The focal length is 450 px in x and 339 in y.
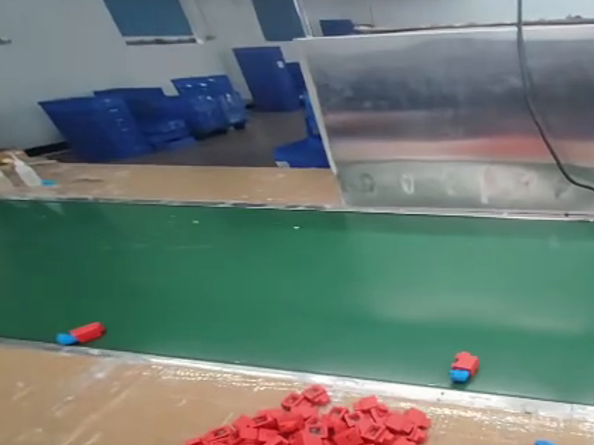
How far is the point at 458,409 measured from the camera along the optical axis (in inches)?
15.38

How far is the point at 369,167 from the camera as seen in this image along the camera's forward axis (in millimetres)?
1039

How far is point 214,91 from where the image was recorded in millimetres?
6772

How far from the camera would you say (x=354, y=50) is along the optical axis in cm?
91.7

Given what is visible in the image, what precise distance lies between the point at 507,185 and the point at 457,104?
0.688ft

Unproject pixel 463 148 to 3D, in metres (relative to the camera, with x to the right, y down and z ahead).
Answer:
(0.319, -0.198, 0.915)

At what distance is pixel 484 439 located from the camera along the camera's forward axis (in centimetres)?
34.1

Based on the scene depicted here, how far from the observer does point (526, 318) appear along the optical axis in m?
0.897

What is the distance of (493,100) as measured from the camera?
0.840 m

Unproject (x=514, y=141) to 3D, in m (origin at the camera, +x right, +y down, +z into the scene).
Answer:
(0.402, -0.214, 0.862)

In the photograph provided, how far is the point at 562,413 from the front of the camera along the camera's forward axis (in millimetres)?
345

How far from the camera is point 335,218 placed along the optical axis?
43.26 inches

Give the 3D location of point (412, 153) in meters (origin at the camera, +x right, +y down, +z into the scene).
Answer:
(0.232, -0.189, 0.977)
